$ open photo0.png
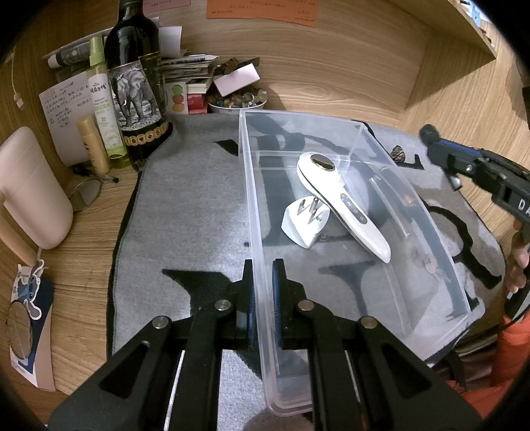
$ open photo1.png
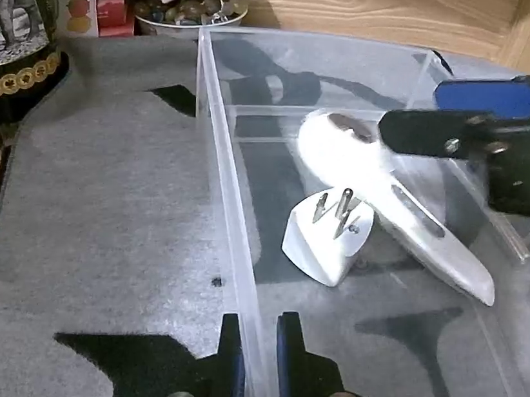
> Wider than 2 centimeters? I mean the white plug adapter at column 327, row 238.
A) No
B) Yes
B
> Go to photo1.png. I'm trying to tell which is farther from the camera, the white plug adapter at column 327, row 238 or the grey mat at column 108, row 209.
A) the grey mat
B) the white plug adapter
A
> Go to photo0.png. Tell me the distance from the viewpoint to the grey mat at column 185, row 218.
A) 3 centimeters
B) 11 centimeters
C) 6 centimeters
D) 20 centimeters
D
